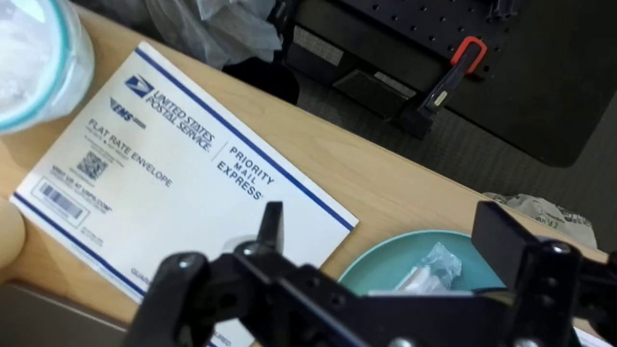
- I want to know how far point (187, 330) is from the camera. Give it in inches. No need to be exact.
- 3 in.
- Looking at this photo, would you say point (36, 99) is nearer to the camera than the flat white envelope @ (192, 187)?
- Yes.
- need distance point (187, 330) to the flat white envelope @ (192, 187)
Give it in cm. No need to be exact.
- 33 cm.
